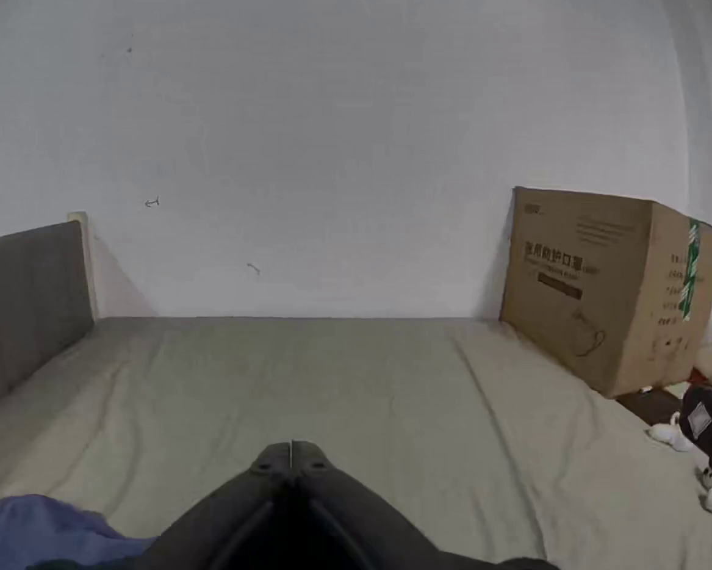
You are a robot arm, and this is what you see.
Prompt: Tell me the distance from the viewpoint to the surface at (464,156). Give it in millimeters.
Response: 1115 mm.

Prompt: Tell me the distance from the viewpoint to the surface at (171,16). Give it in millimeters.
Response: 796 mm.

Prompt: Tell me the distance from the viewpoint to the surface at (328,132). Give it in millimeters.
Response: 1012 mm.

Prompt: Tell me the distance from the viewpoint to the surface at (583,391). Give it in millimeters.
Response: 760 mm.

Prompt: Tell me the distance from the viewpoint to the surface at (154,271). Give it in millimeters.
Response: 1007 mm.

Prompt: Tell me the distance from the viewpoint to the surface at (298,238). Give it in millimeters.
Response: 1079 mm.

